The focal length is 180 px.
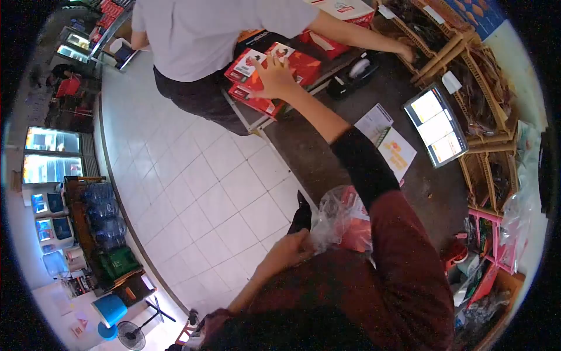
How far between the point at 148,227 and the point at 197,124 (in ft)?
4.398

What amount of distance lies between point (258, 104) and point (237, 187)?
102.4 cm

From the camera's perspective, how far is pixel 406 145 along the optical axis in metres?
0.404

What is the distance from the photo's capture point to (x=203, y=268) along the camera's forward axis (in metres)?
1.434

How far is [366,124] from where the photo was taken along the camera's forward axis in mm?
489

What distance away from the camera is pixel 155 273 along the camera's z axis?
5.209ft

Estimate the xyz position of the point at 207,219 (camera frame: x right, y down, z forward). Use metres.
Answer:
(-0.637, 0.407, 1.457)

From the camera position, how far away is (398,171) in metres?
0.410

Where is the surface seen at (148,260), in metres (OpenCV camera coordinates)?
(-1.681, 1.108, 1.618)

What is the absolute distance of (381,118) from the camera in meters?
0.478

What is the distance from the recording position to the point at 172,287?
157.0 cm

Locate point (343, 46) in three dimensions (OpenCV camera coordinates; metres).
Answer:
(0.201, -0.397, 0.435)

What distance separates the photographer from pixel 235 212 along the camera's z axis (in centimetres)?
142.2

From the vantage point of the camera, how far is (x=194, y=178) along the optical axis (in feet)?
4.880
